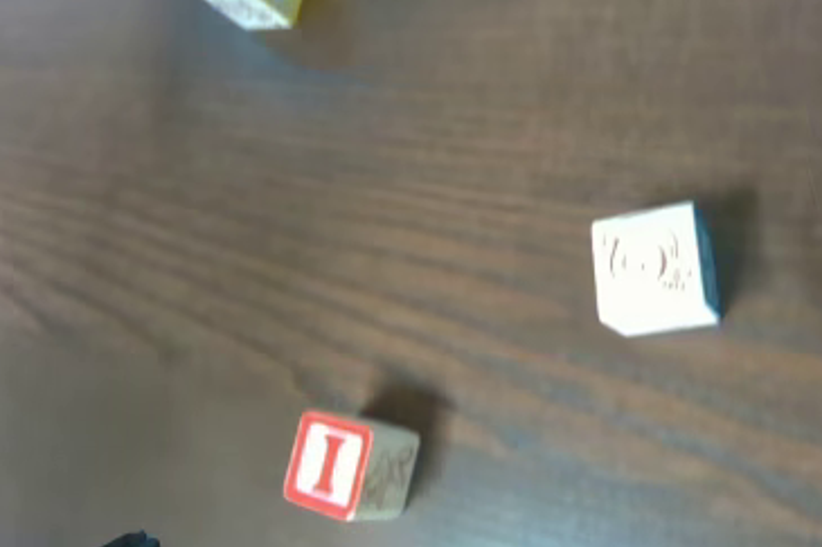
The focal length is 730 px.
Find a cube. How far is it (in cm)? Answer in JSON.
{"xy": [354, 453], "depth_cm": 23.6}
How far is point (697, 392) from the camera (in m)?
0.23
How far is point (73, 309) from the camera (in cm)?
35.8
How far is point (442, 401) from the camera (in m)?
0.26
